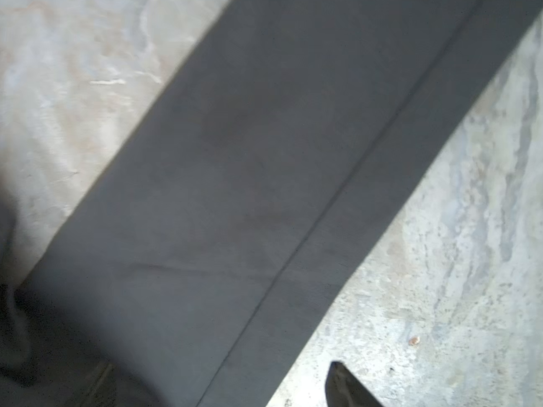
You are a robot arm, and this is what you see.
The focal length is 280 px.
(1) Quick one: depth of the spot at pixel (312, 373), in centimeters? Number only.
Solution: 18.3
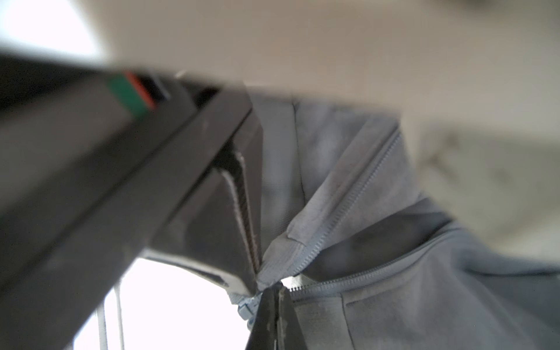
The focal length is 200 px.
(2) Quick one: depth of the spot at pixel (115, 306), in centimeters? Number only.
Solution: 18.6
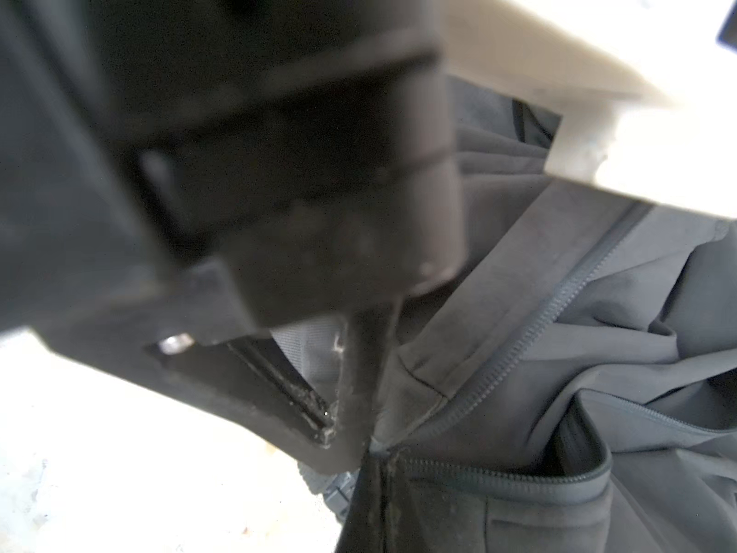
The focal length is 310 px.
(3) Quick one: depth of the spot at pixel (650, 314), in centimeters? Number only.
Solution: 19.1
